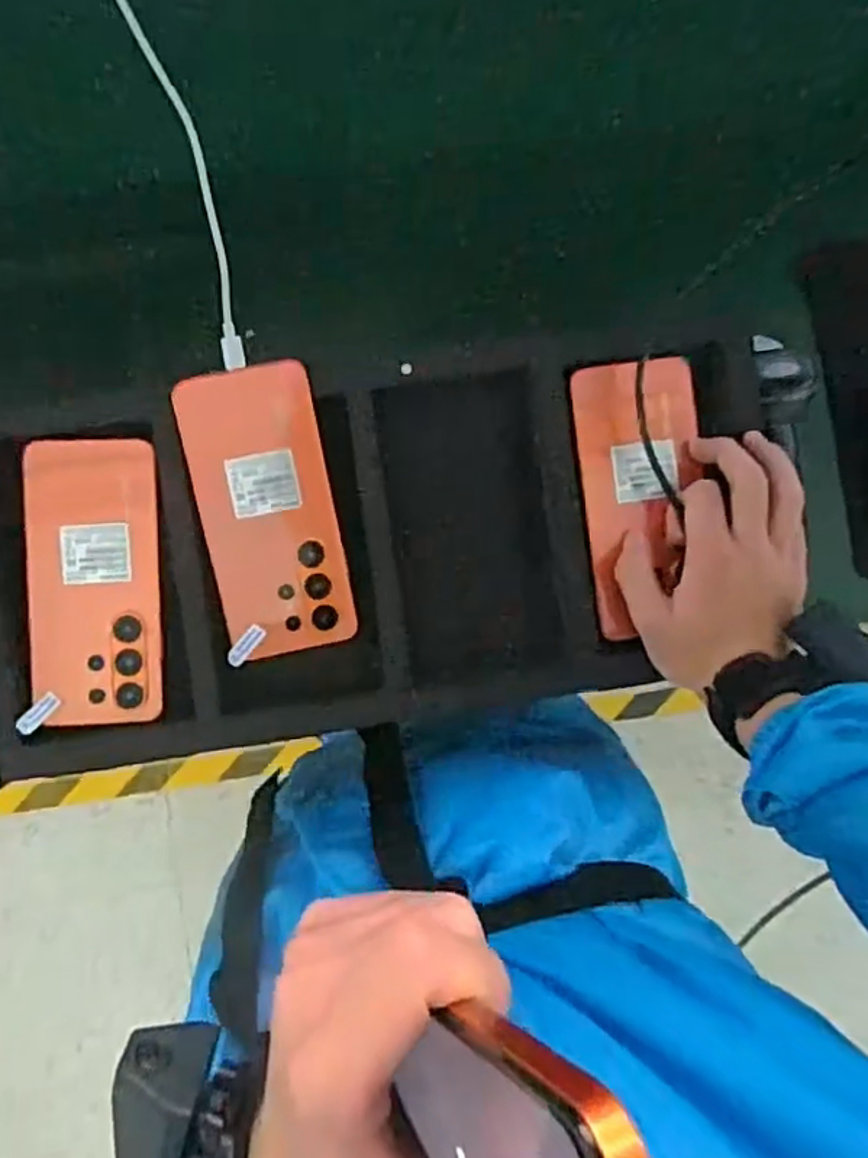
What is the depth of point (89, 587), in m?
0.49
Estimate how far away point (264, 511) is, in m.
0.49
